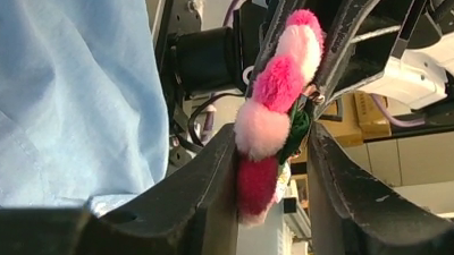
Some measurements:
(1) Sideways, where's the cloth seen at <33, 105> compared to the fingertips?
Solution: 0.115 metres to the left
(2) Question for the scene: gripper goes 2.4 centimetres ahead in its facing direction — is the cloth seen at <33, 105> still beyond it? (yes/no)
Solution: yes
